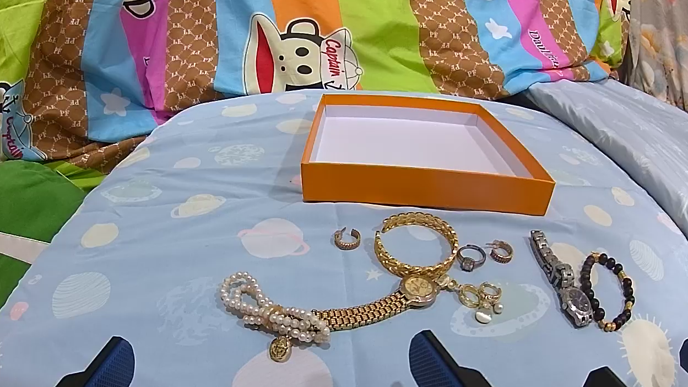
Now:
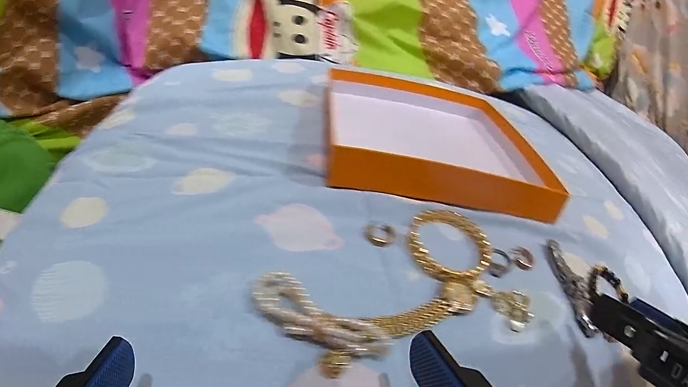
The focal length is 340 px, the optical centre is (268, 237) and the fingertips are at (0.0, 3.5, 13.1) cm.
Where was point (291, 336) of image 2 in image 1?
[249, 326]
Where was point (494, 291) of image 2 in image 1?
[461, 284]
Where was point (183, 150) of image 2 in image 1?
[185, 180]
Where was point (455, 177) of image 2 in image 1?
[429, 179]
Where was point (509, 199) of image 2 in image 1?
[490, 195]
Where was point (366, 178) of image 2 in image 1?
[336, 190]
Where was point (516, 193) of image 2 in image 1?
[497, 188]
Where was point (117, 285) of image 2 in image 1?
[117, 289]
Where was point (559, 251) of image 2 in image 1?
[544, 241]
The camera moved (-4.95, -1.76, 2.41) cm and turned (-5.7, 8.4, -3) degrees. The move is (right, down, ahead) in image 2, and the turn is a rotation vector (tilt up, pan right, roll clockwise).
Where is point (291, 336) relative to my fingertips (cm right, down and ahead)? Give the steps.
Same point in image 1: (249, 326)
Lens distortion: small
Without the rotation = (249, 326) rotated by (5.7, -8.4, 3) degrees = (195, 290)
Parallax in x = 195 − 291 = -96 px
Pixels from centre = 195 − 268 = -73 px
Depth = (focal length × move right − pixels from centre × move ahead) / parallax = (340 × (-4.95) − (-73) × 2.41) / (-96) = (-1683 − (-175.93)) / (-96) = -1507.07 / (-96) = 15.7 cm
Right of the camera ≈ 1.1 cm
Down from the camera ≈ 4.7 cm
Offset = (right, down, depth) − fingertips = (1.1, 4.7, 15.7) − (0.0, 3.5, 13.1) = (1.1, 1.2, 2.6) cm
Would closing now pinch that exact spot? no
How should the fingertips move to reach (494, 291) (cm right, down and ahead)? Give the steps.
Same point in image 1: (461, 284)
Lens distortion: too large to triangulate
Depth by eye ≈ 16.9 cm
Right of the camera ≈ 13.6 cm
Down from the camera ≈ 3.3 cm
Offset = (right, down, depth) − fingertips = (13.6, 3.3, 16.9) − (0.0, 3.5, 13.1) = (13.6, -0.2, 3.8) cm
Would closing now pinch that exact spot? no
